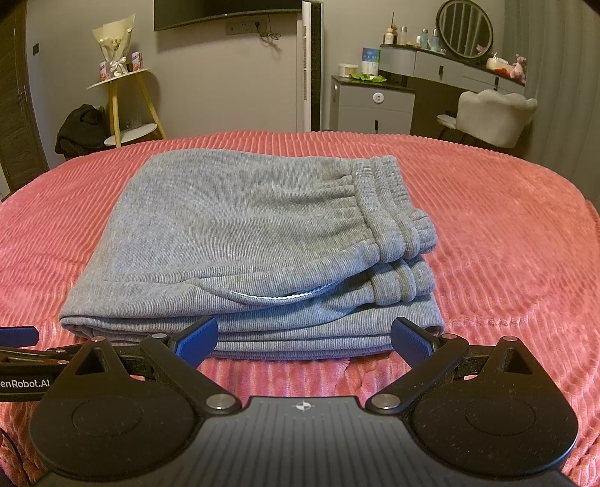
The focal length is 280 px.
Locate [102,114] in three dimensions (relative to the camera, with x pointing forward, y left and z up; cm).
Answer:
(136.7, 132.8, 93.7)

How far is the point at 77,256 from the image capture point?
11.22 inches

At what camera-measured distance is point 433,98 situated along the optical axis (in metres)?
1.27

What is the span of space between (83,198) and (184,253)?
373 mm

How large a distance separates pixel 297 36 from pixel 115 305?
5.913ft

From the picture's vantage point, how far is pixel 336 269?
18.9 centimetres

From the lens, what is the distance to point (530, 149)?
1.16 m

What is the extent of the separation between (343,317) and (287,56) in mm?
1776

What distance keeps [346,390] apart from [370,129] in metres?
1.44

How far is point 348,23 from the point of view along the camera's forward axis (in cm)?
123.8

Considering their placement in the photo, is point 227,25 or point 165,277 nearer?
point 165,277

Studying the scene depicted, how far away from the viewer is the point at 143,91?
1355 mm

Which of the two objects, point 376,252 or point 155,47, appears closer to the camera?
point 376,252

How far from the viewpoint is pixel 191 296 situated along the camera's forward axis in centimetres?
17.4

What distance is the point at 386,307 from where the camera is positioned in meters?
0.20

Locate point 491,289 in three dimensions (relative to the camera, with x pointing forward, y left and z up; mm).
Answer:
(240, -196, -36)

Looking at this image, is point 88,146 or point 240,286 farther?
point 88,146

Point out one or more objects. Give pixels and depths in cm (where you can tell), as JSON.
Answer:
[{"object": "yellow-legged side table", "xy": [115, 112], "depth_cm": 117.2}, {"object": "pale chair", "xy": [494, 116], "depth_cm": 105.2}, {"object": "grey drawer cabinet", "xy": [375, 105], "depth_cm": 127.2}, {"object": "pink ribbed bedspread", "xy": [506, 244], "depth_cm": 29.7}, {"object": "round mirror", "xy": [465, 32]}]
